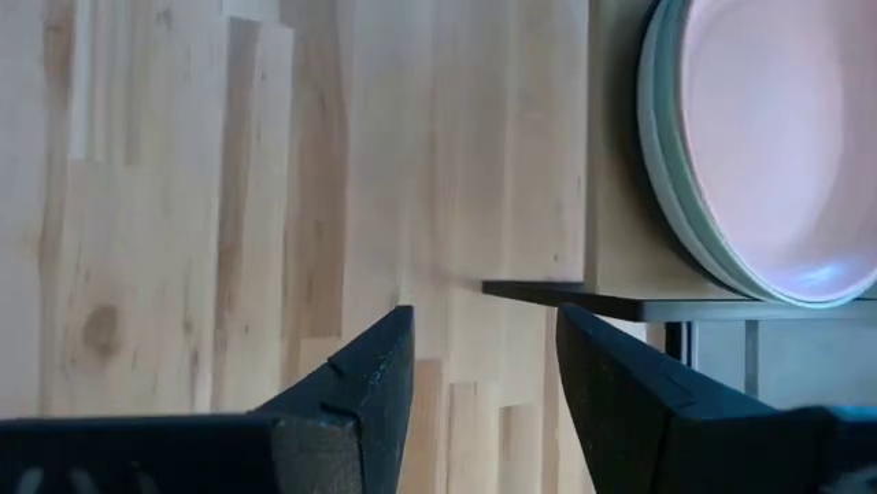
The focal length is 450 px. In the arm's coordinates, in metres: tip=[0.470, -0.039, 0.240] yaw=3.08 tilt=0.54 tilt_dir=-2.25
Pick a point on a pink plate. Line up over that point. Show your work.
Pink plate: pixel (777, 67)
Spot straight below the gripper: (354, 293)
Gap right in the picture ≈ 0.201 m
Gap up in the picture ≈ 0.128 m
Picture right, in the arm's axes = (cos(yaw), sin(yaw)) = (cos(3.08), sin(3.08)) = (-0.998, 0.062)
Picture up, in the arm's axes = (-sin(yaw), cos(yaw)) = (-0.062, -0.998)
Move = gap right × picture right + gap up × picture up = 0.201 × (-0.998, 0.062) + 0.128 × (-0.062, -0.998) = (-0.209, -0.115) m
Goal = tip + move = (0.470, -0.039) + (-0.209, -0.115) = (0.261, -0.154) m
Length of the move = √((-0.209)² + (-0.115)²) = 0.239 m
Already lined up (within 0.02 m)? 0.239 ≥ 0.02, so no
